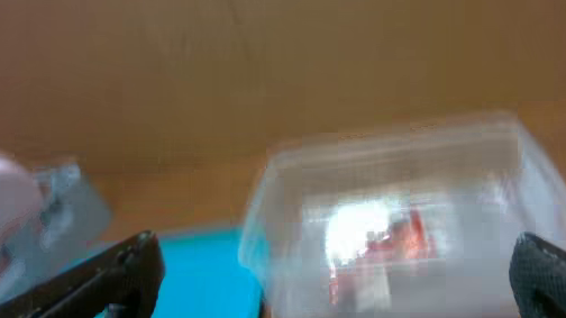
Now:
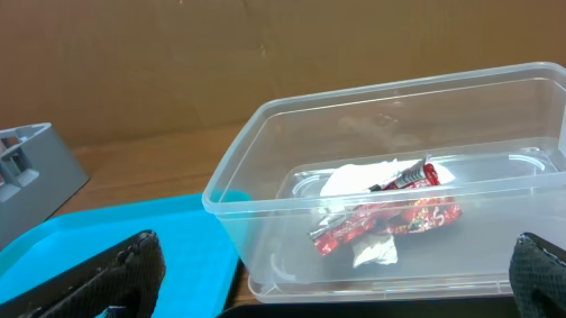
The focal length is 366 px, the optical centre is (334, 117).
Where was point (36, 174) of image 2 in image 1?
[71, 218]
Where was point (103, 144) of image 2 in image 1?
[118, 177]
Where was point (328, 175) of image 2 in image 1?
[330, 216]
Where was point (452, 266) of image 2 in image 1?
[433, 304]
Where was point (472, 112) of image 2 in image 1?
[450, 164]
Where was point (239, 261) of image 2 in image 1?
[261, 297]
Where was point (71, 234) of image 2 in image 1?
hidden
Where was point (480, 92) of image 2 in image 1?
[456, 148]
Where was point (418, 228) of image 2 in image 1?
[409, 276]
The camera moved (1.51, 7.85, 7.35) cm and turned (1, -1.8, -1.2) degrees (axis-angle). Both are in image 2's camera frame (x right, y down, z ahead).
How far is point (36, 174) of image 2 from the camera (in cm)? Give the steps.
Match in image 1: (71, 218)
Lens distortion: small
With the camera's turn undone = (71, 218) rotated by (-1, 1.8, 1.2) degrees = (85, 217)
Shift in x = 85 - 36 = 49 px
Pixels from centre = 85 - 334 = -249 px
Depth = (focal length * move right - pixels from centre * move ahead) / shift = (366 * 1.51 - (-249) * 7.35) / 49 = (552.66 - (-1830.15)) / 49 = 2382.81 / 49 = 48.6 cm
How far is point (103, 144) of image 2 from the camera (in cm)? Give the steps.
Match in image 1: (118, 177)
Lens distortion: small
With the camera's turn undone = (118, 177) rotated by (-1, 1.8, 1.2) degrees = (131, 178)
Shift in y = 178 - 144 = 34 px
Pixels from centre = 178 - 117 = 61 px
Depth = (focal length * move down - pixels from centre * move ahead) / shift = (366 * 7.85 - 61 * 7.35) / 34 = (2873.1 - 448.35) / 34 = 2424.75 / 34 = 71.3 cm
